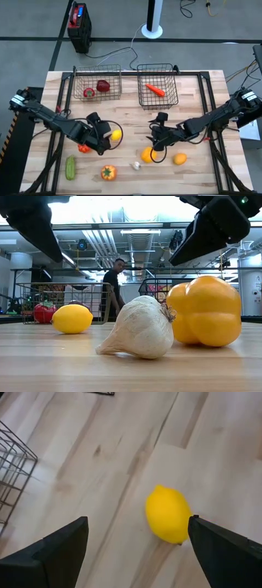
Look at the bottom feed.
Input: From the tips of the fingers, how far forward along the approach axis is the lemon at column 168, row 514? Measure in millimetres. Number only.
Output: 74
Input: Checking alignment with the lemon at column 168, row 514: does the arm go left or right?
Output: right
